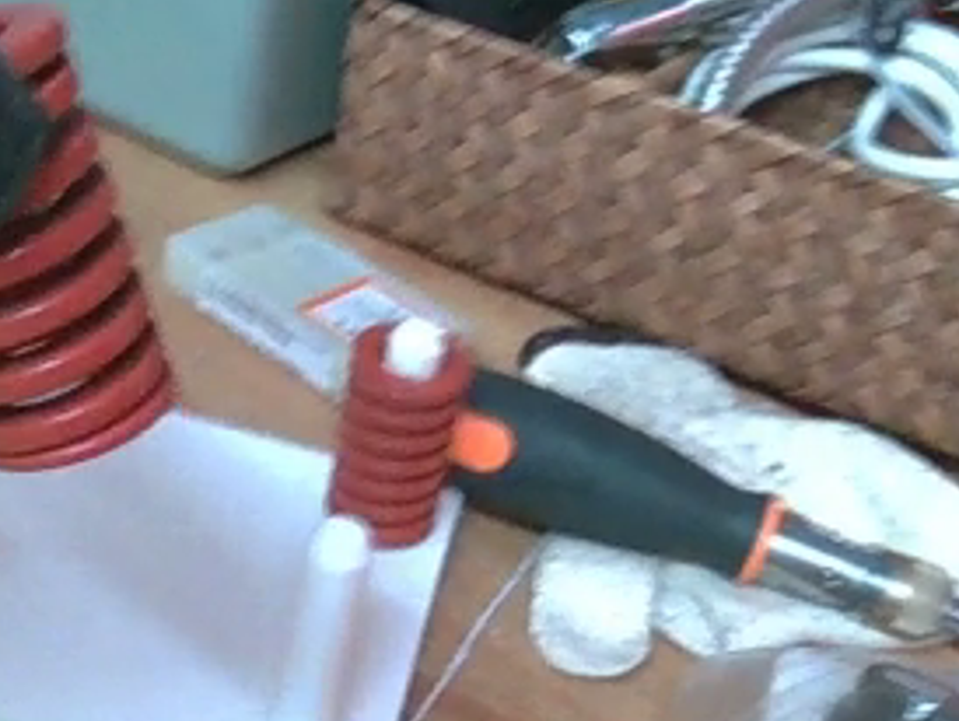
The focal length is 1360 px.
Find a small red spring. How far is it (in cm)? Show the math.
Pixel: (400, 400)
Endpoints: (341, 420), (450, 447)
Apparent size = √((450 − 341)² + (447 − 420)²) = 112 px
Actual size ≈ 2.7 cm
Distance = focal length × actual size / apparent size = 1360 × 2.7 / 112 = 32.8 cm
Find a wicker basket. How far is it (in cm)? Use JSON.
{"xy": [845, 288], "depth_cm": 42.7}
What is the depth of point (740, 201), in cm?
43.0
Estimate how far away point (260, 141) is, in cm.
50.9
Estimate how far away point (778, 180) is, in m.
0.42
